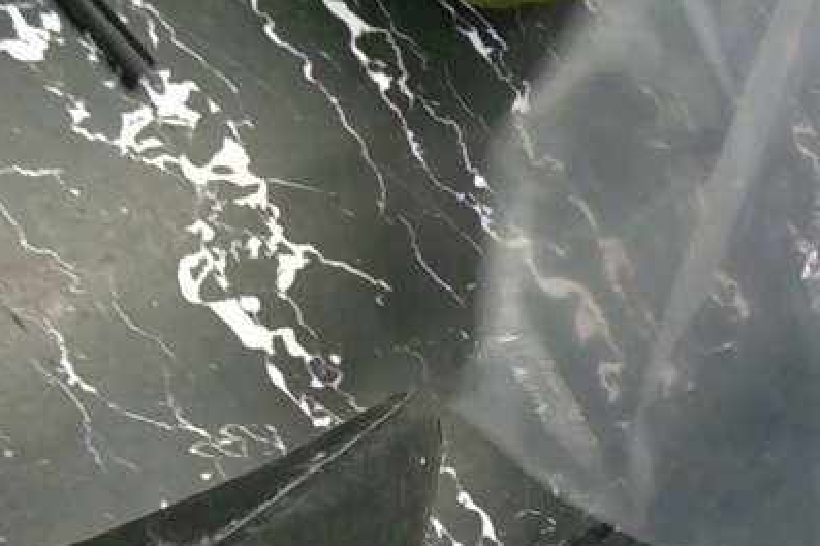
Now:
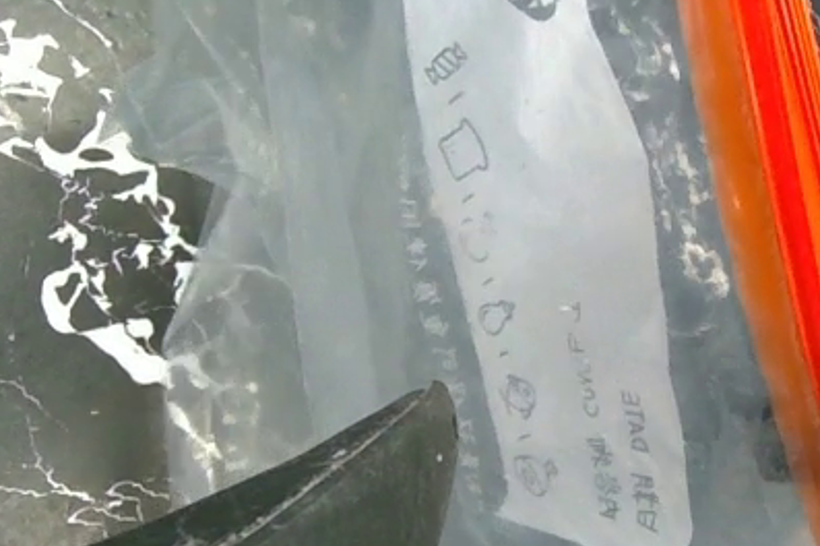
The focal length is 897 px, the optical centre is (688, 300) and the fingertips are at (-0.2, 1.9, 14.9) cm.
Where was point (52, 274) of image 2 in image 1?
[186, 257]
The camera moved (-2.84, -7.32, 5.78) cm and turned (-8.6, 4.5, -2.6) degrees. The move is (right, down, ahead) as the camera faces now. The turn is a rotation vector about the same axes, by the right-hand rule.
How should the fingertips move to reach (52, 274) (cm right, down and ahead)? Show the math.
In image 1: (186, 257)
Lens distortion: small
Without the rotation = (186, 257) rotated by (8.6, -4.5, 2.6) degrees = (83, 88)
Parallax in y = 88 - 274 = -186 px
Pixels from centre = 88 - 300 = -212 px
Depth = (focal length * move down - pixels from centre * move ahead) / parallax = (897 * (-7.32) - (-212) * 5.78) / (-186) = (-6566.04 - (-1225.36)) / (-186) = -5340.68 / (-186) = 28.7 cm
Right of the camera: about -20.7 cm
Down from the camera: about -0.9 cm
Offset = (right, down, depth) - fingertips = (-20.7, -0.9, 28.7) - (-0.2, 1.9, 14.9) = (-20.5, -2.8, 13.8) cm
Would the fingertips close on that exact spot? no
